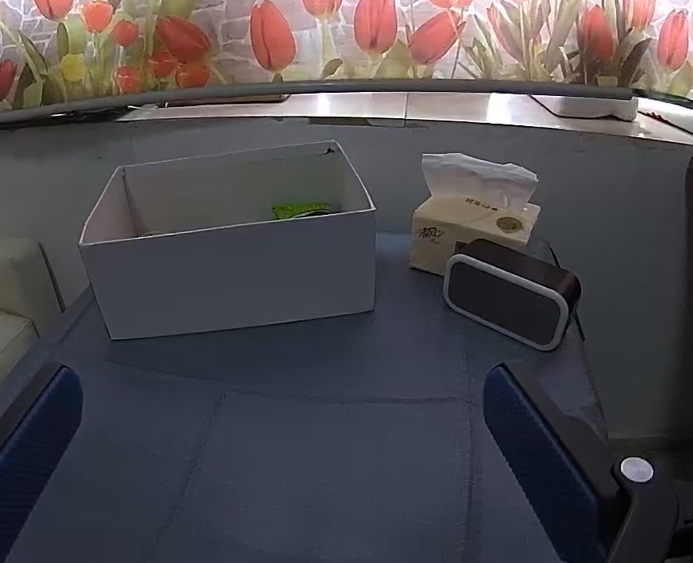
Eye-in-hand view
Query: the depth at the spot at pixel (652, 443)? Use a full sentence.
Result: The spot at pixel (652, 443) appears at a camera distance of 95.9 centimeters.
Query: the depth at the spot at pixel (265, 398)? Use a full sentence.
Result: The spot at pixel (265, 398) appears at a camera distance of 42.3 centimeters.
Query: the depth at the spot at pixel (621, 308)? Use a full sentence.
Result: The spot at pixel (621, 308) appears at a camera distance of 77.8 centimeters.
Query: the depth at the spot at pixel (681, 170)? Use a full sentence.
Result: The spot at pixel (681, 170) appears at a camera distance of 62.6 centimeters.
Query: the depth at the spot at pixel (506, 553)? Use a full sentence.
Result: The spot at pixel (506, 553) appears at a camera distance of 29.5 centimeters.
Query: the depth at the spot at pixel (463, 63)? Use a full sentence.
Result: The spot at pixel (463, 63) appears at a camera distance of 61.3 centimeters.
Query: Let me know the depth of the spot at pixel (168, 390). Use a full sentence.
Result: The spot at pixel (168, 390) has a depth from the camera of 42.6 centimeters.
Query: Now find how far the spot at pixel (621, 308) is from the spot at pixel (681, 170). Use a full sentence.
Result: The direct distance between the spot at pixel (681, 170) and the spot at pixel (621, 308) works out to 26.4 centimeters.
